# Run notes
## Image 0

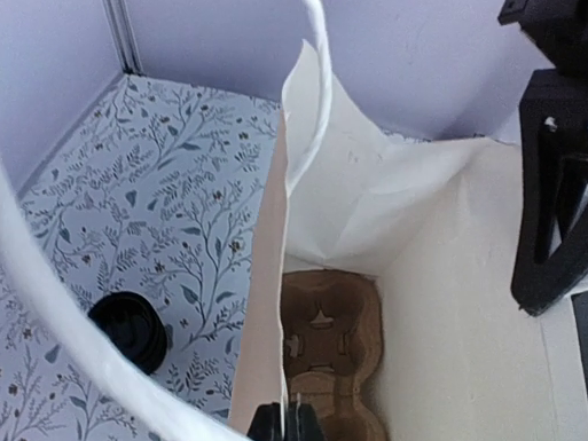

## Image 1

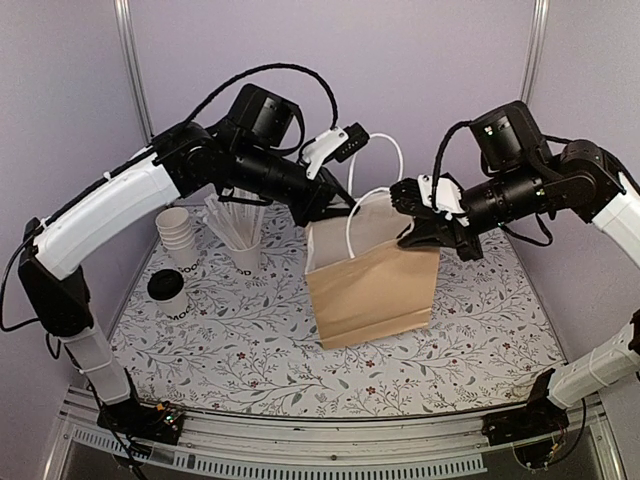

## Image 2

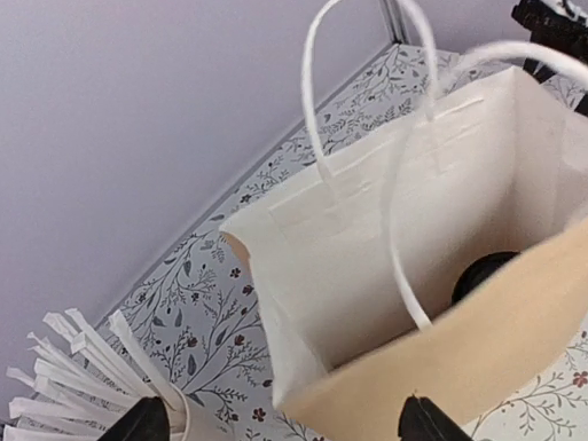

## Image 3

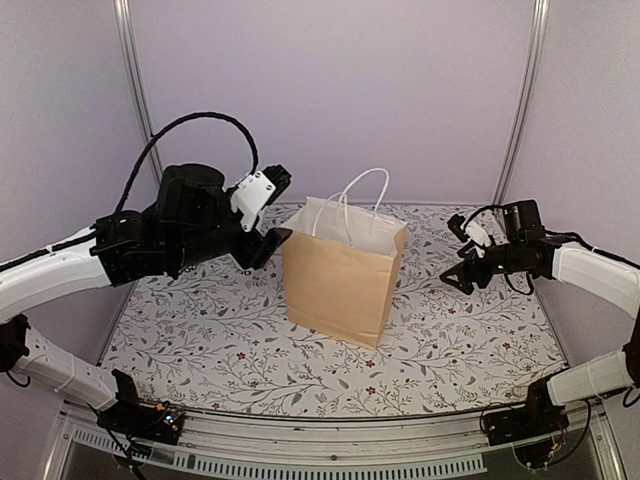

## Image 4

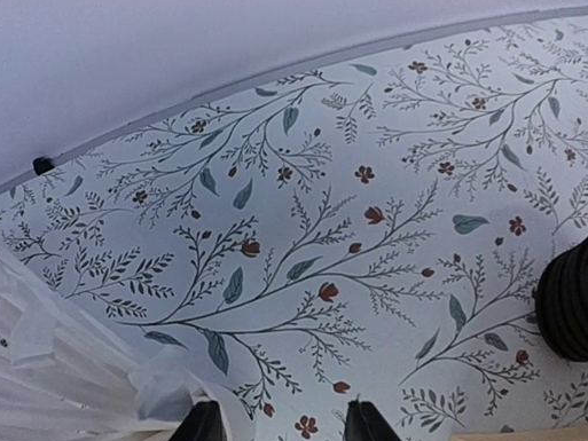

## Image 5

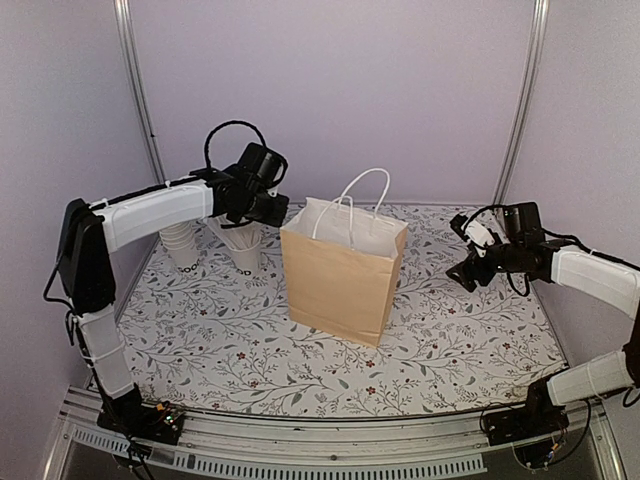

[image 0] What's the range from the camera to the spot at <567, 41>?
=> 0.10 meters.
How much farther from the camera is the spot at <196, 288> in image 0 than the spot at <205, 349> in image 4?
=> 0.19 meters.
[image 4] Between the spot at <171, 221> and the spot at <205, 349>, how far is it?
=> 0.12 meters.
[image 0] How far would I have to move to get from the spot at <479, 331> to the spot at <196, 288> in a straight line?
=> 0.39 meters.
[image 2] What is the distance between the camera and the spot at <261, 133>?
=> 0.71 meters.
